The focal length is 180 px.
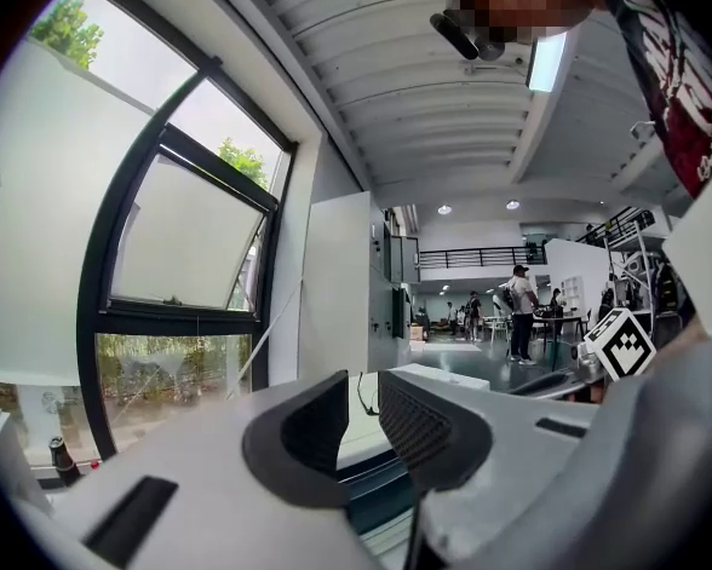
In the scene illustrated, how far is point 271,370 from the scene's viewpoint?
104.7cm

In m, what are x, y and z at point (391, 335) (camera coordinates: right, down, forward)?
(0.278, 0.400, 1.384)

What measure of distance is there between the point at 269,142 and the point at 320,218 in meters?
0.902

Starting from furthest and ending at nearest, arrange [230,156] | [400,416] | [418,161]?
[418,161]
[230,156]
[400,416]

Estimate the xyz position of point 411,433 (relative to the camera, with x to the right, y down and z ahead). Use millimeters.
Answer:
(25, 70, 69)

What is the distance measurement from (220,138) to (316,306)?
1234 millimetres

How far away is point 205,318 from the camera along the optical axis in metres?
0.752

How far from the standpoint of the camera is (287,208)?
1.214 m

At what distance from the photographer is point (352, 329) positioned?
0.889 m

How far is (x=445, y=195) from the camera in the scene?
202.2 cm

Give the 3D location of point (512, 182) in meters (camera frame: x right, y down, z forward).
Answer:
(1.862, -1.232, 1.580)

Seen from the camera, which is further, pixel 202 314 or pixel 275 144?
pixel 275 144

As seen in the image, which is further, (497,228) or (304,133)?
(497,228)

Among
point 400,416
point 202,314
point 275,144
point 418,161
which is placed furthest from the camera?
point 418,161

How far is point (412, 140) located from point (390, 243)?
3.947ft

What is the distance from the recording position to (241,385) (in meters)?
1.052

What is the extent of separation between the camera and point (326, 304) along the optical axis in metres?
0.968

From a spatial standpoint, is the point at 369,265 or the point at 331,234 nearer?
the point at 369,265

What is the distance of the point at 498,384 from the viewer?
5.528 feet

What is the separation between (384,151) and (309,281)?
1.736m

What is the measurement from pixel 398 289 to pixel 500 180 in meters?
1.901

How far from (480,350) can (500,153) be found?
3.629m

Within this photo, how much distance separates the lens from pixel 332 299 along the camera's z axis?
0.959 m
